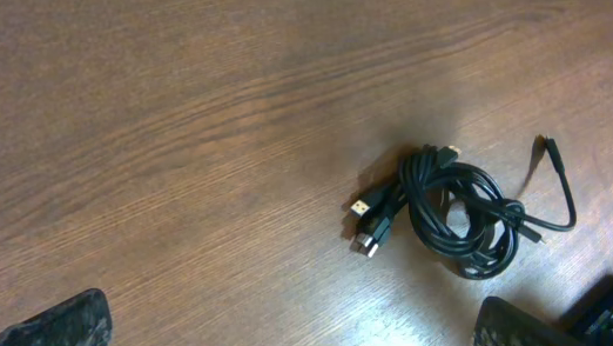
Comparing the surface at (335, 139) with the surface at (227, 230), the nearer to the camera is the surface at (227, 230).
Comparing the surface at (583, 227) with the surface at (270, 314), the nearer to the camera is the surface at (270, 314).
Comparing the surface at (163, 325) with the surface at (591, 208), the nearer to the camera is the surface at (163, 325).
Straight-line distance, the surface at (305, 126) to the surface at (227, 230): 106mm.
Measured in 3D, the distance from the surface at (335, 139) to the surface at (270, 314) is 152mm.
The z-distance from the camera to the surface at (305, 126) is 320mm.
